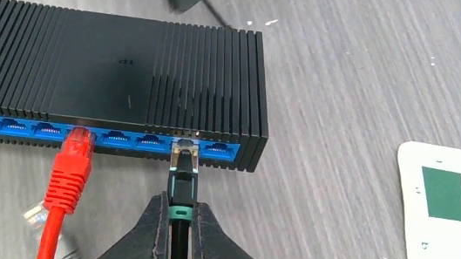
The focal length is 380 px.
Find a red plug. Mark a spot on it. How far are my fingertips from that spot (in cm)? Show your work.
Where the fingertips would meet: at (181, 208), depth ~ 14.9 cm
Red plug: at (71, 173), depth ~ 14.4 cm
Forward = object depth - fingertip depth = 14.4 - 14.9 = -0.5 cm
Right of the fingertips ~ -4.2 cm
Down from the fingertips ~ -1.4 cm
Total distance = sqrt(forward**2 + right**2 + down**2) = sqrt((-0.5)**2 + (-4.2)**2 + (-1.4)**2) = 4.5 cm
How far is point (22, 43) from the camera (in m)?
0.16
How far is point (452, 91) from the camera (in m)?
0.30
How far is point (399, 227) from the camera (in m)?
0.25
